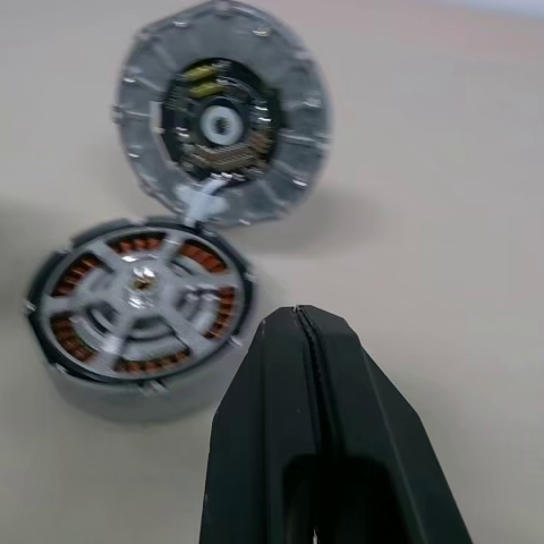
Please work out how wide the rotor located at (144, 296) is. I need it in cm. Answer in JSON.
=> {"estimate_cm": 9.1}
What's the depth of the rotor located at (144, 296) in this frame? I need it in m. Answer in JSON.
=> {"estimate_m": 0.192}
